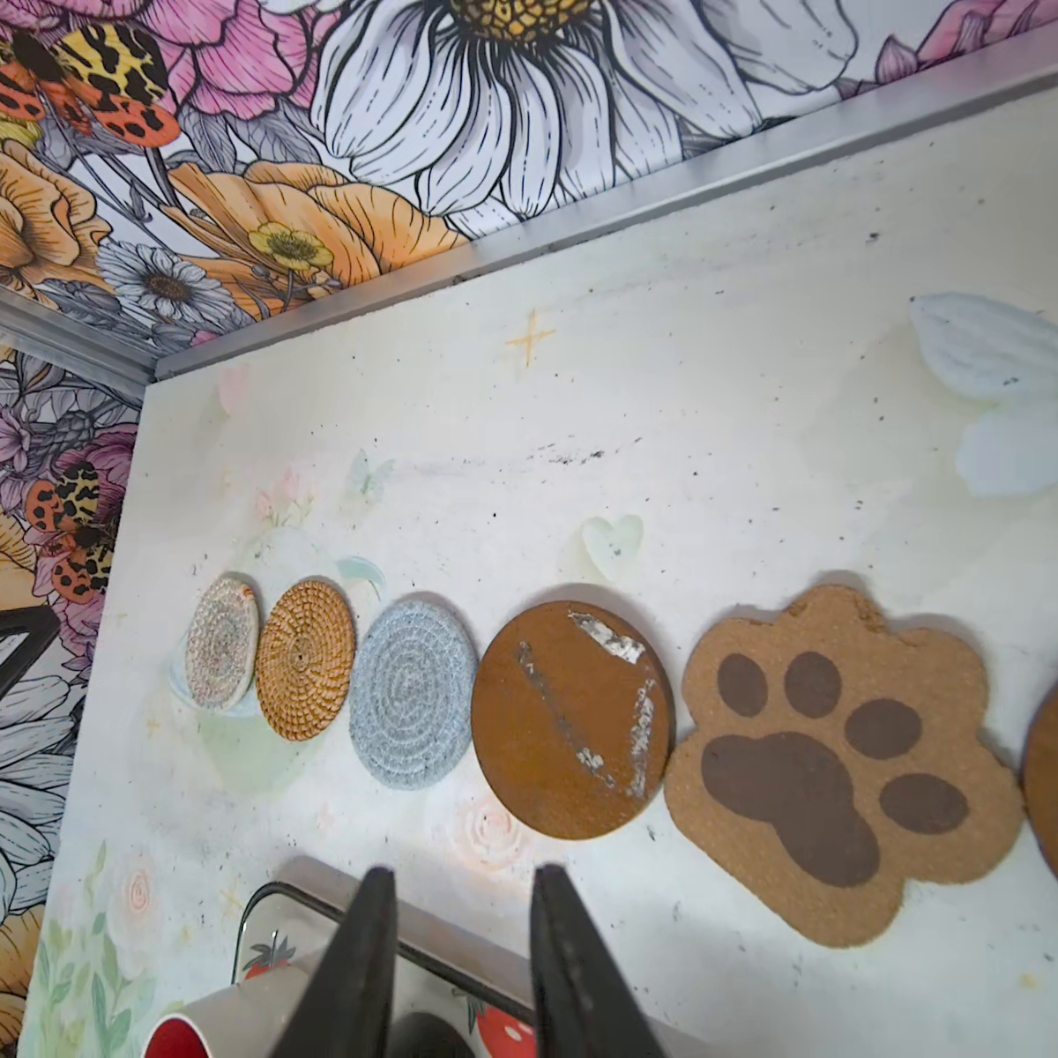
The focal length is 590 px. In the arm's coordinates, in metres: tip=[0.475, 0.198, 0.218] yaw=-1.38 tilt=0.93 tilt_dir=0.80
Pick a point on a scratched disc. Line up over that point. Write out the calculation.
Scratched disc: pixel (569, 692)
Going straight down, the gripper lands at: (744, 786)
Error right in the picture ~ -0.077 m
Error up in the picture ~ 0.038 m
Picture right, in the arm's axes = (cos(yaw), sin(yaw)) = (cos(-1.38), sin(-1.38)) = (0.190, -0.982)
Picture up, in the arm's axes = (-sin(yaw), cos(yaw)) = (0.982, 0.190)
Move = error right * picture right + error up * picture up = -0.077 * (0.190, -0.982) + 0.038 * (0.982, 0.190) = (0.023, 0.083) m
Target = tip + move = (0.475, 0.198) + (0.023, 0.083) = (0.498, 0.281) m
Distance to move = sqrt(0.023**2 + 0.083**2) = 0.086 m
Lined up already (within 0.02 m)? 0.086 >= 0.02, so no
